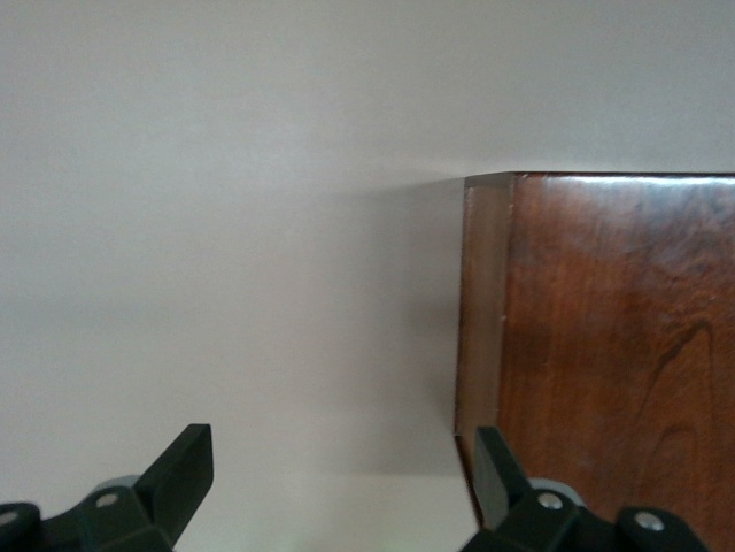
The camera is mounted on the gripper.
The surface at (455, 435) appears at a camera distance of 60.2cm.
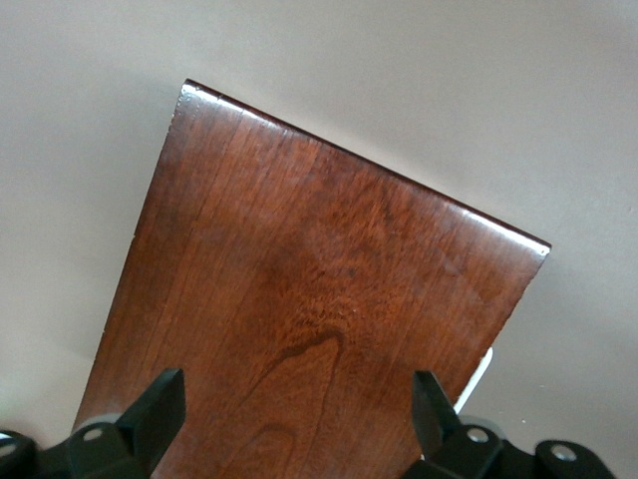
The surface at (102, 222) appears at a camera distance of 49.9cm.
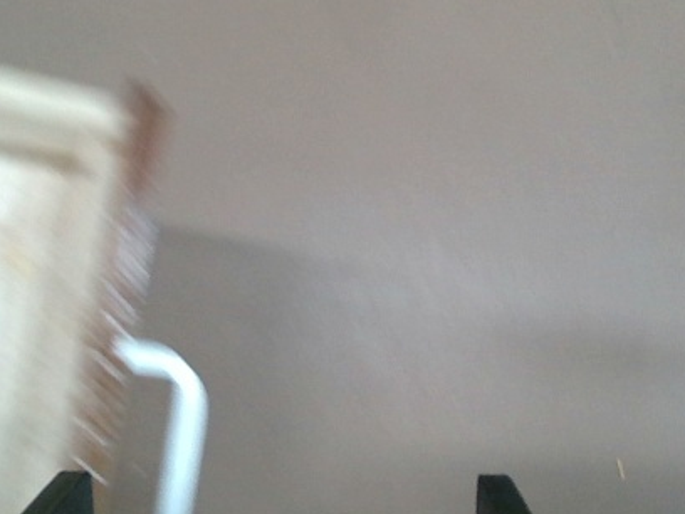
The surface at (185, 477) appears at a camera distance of 35.6cm.
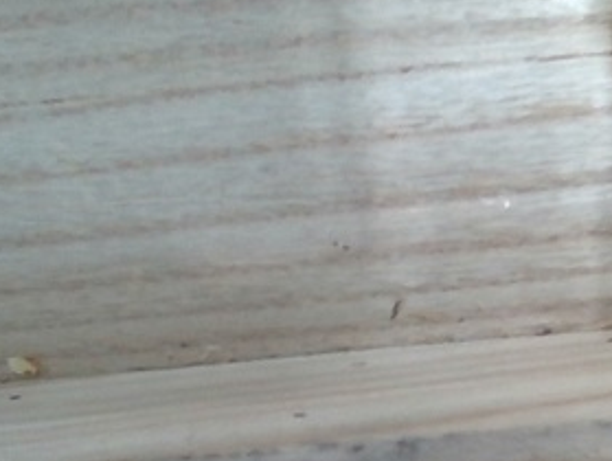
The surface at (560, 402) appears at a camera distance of 14.4cm.
